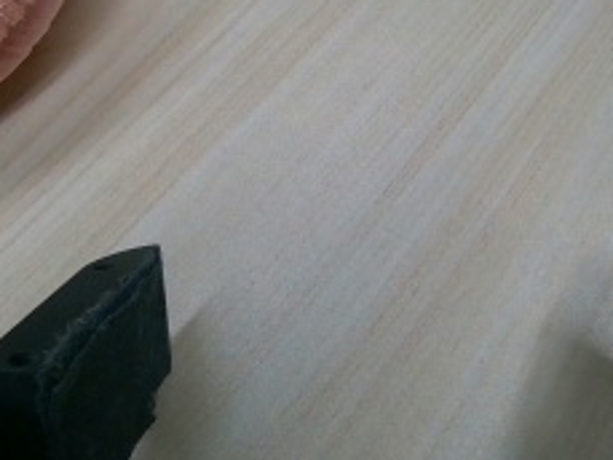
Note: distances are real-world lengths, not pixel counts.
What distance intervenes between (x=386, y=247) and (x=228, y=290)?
0.032 meters

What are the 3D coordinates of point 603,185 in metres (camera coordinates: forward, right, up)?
(0.118, 0.062, 0.009)

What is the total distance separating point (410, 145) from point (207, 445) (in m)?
0.073

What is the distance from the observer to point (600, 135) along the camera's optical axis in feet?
0.408

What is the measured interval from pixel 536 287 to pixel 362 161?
4.4 centimetres

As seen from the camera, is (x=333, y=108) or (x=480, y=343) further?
(x=333, y=108)

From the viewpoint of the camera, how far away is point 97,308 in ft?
0.236

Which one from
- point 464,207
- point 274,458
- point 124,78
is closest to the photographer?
point 274,458

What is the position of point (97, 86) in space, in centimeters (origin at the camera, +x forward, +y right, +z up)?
(13.8, -4.8, 3.3)

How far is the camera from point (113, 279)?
0.079 metres

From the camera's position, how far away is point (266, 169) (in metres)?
0.125

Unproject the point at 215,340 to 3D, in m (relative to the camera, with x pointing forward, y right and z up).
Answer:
(0.107, -0.016, -0.020)

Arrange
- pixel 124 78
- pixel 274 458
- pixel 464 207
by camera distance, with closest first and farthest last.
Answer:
pixel 274 458
pixel 464 207
pixel 124 78

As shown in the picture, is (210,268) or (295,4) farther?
(295,4)

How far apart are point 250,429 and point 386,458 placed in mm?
24

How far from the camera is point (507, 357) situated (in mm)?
102

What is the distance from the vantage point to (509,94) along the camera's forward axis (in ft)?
0.430

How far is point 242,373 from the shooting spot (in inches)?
4.08

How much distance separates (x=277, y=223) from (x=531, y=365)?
55 millimetres

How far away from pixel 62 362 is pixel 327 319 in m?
0.053

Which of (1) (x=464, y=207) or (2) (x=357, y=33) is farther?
(2) (x=357, y=33)

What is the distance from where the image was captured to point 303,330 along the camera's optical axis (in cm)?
10.7

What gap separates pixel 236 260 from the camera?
114mm
